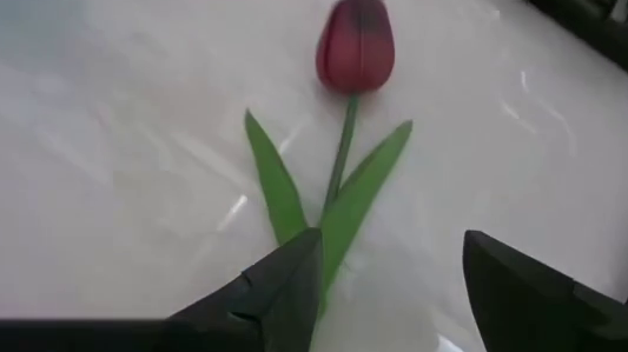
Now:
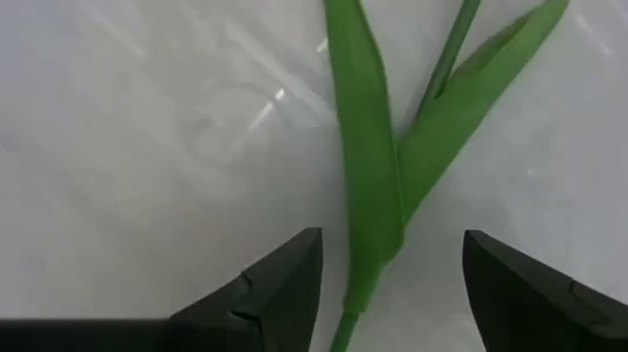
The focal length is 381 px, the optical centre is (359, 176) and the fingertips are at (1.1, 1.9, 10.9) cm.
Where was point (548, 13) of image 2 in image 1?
[399, 137]
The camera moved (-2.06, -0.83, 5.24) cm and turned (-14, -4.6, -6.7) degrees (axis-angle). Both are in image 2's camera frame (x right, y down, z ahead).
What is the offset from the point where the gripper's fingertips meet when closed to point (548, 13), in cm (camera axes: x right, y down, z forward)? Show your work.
Same point in image 1: (399, 137)
Lens distortion: small
With the camera's turn undone = (399, 137) rotated by (14, 4.6, 6.7) degrees = (444, 45)
Parallax in x = 444 − 548 = -104 px
Pixels from centre = 444 − 359 = 85 px
Depth = (focal length × move right − pixels from centre × move ahead) ÷ parallax = (381 × (-2.06) − 85 × 5.24) ÷ (-104) = (-784.86 − 445.4) ÷ (-104) = -1230.26 ÷ (-104) = 11.8 cm
Right of the camera = (x − centre x) × depth ÷ focal length = (548 − 359) × 11.8 ÷ 381 = 5.9 cm
Down from the camera = (y − centre y) × depth ÷ focal length = (13 − 176) × 11.8 ÷ 381 = -5.0 cm
Offset = (right, down, depth) − fingertips = (5.9, -5.0, 11.8) − (1.1, 1.9, 10.9) = (4.8, -6.9, 0.9) cm
If I closed now, would that point be between the fingertips? no
